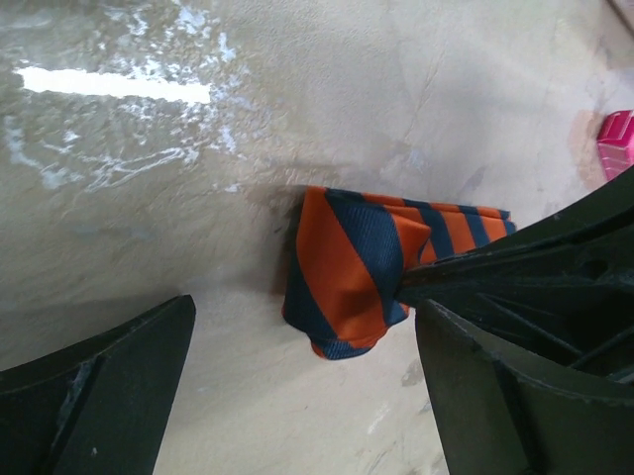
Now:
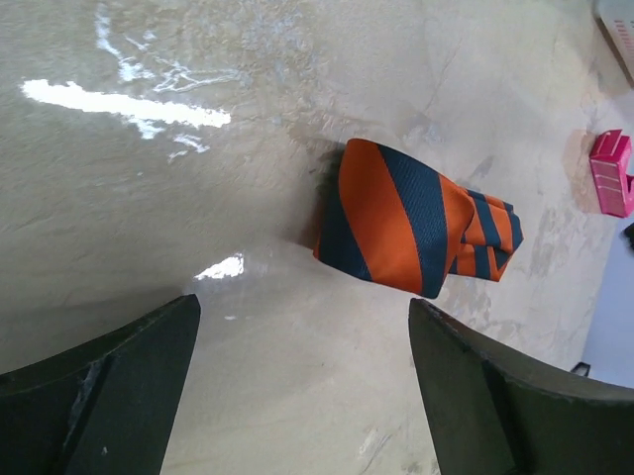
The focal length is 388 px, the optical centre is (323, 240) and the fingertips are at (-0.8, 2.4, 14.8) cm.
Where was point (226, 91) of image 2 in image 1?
[170, 173]
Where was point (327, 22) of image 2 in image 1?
[281, 72]
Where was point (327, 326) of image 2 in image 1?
[308, 370]
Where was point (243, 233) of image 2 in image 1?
[206, 307]
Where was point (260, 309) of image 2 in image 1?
[232, 374]
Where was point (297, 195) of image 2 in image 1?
[263, 258]
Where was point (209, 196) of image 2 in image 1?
[164, 282]
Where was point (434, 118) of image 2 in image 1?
[415, 143]
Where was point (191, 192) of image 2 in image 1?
[143, 282]
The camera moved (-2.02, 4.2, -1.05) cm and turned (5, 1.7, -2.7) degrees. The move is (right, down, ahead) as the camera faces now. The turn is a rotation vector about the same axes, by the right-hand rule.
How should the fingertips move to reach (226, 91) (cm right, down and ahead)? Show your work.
Same point in image 1: (170, 173)
Lens distortion: small
Corrected for the turn = (170, 173) rotated by (-5, -1.7, 2.7) degrees = (161, 199)
Disparity in y = 199 - 91 = 108 px
Pixels from centre = 199 - 240 = -41 px
Depth = (focal length * move down - pixels from centre * move ahead) / disparity = (388 * 4.2 - (-41) * (-1.05)) / 108 = (1629.6 - 43.05) / 108 = 1586.55 / 108 = 14.7 cm
Right of the camera = (x - centre x) * depth / focal length = (226 - 323) * 14.7 / 388 = -3.7 cm
Down from the camera = (y - centre y) * depth / focal length = (91 - 240) * 14.7 / 388 = -5.6 cm
From the fingertips = (right, down, depth) - fingertips = (-3.7, -5.6, 14.7) - (-0.8, 2.4, 14.8) = (-2.9, -8.0, -0.1) cm
If I closed now, would that point be between the fingertips? no
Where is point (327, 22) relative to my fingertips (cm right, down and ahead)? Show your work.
Same point in image 1: (281, 72)
Lens distortion: small
Corrected for the turn = (281, 72) rotated by (-5, -1.7, 2.7) degrees = (278, 108)
Disparity in y = 108 - 22 = 86 px
Pixels from centre = 108 - 240 = -132 px
Depth = (focal length * move down - pixels from centre * move ahead) / disparity = (388 * 4.2 - (-132) * (-1.05)) / 86 = (1629.6 - 138.6) / 86 = 1491 / 86 = 17.3 cm
Right of the camera: about 0.2 cm
Down from the camera: about -9.9 cm
From the fingertips = (right, down, depth) - fingertips = (0.2, -9.9, 17.3) - (-0.8, 2.4, 14.8) = (1.0, -12.3, 2.5) cm
If I closed now, would that point be between the fingertips? no
